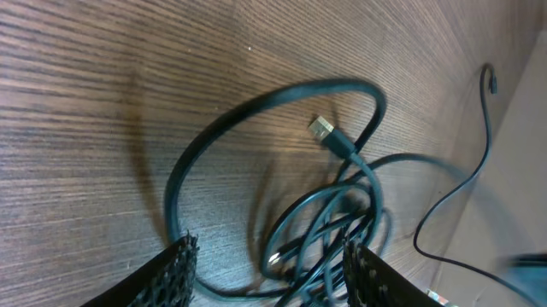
(1) Now determine: pixel (490, 153) or pixel (309, 163), which is farther from the camera?
Solution: That would be pixel (490, 153).
(2) Distance of pixel (404, 59) from the lens? Measure in metres.
Solution: 0.247 meters.
(3) What's the range from the camera to pixel (244, 142)? Measure in metres.
Solution: About 0.151 meters.
(4) When you look at this picture and think about how far things are from the camera, which would you say is nearer, pixel (17, 234) or pixel (302, 22)?
Solution: Looks like pixel (17, 234).
(5) Distance of pixel (38, 134) from the lens? Measure in metres.
Solution: It's about 0.089 meters away.
